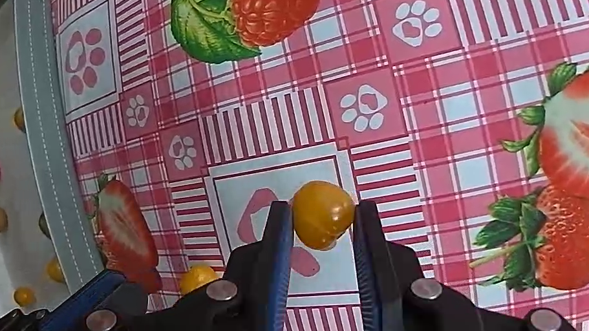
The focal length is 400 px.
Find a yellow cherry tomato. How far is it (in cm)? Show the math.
Position in the image: (322, 214)
Edges: (294, 194), (344, 233)
Span in pixels = √((344 - 294)² + (233 - 194)²) = 63 px
True span ≈ 2.0 cm
Distance = focal length · true span / span in pixels = 400 · 2.0 / 63 = 12.7 cm
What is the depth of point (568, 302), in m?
0.128
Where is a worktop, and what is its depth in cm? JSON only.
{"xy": [492, 61], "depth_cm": 14.3}
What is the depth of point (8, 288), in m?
0.292
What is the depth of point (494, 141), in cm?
14.3
